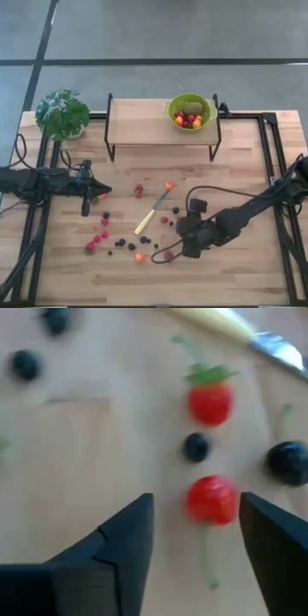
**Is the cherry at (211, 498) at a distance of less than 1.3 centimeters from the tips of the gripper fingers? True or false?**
false

